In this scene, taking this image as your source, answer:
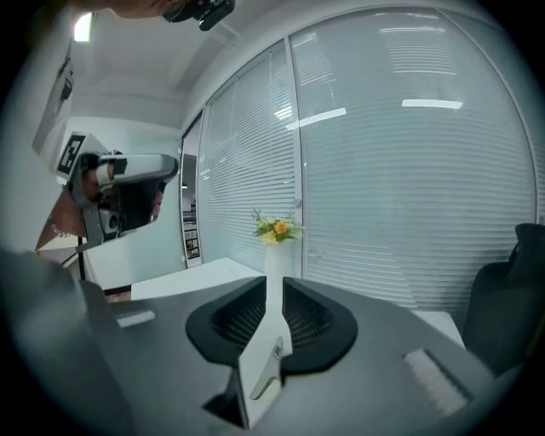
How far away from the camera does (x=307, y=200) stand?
1.663 ft

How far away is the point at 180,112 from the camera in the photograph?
5.212ft

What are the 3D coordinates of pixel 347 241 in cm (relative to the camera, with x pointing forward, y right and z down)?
(42.1, 26.5, 9.6)

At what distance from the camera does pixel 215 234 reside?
0.990 meters

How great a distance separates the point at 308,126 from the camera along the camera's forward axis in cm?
47.7

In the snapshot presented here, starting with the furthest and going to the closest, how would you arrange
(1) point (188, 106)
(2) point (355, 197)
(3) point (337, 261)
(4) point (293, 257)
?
(1) point (188, 106) → (4) point (293, 257) → (3) point (337, 261) → (2) point (355, 197)

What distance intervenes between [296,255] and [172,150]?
235.8 centimetres

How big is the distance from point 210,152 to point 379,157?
119.1 centimetres

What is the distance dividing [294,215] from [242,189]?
381mm

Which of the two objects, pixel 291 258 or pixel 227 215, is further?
pixel 227 215

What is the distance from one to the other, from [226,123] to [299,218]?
3.096ft

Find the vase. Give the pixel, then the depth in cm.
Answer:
(274, 255), 45.0 cm

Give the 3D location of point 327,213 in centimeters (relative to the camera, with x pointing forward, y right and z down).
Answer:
(46.2, 20.4, -0.6)

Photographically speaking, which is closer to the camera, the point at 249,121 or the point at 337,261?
the point at 337,261

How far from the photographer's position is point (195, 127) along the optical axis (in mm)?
1480

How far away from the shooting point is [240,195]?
2.512ft

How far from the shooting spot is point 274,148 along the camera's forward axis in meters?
0.597

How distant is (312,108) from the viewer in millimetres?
457
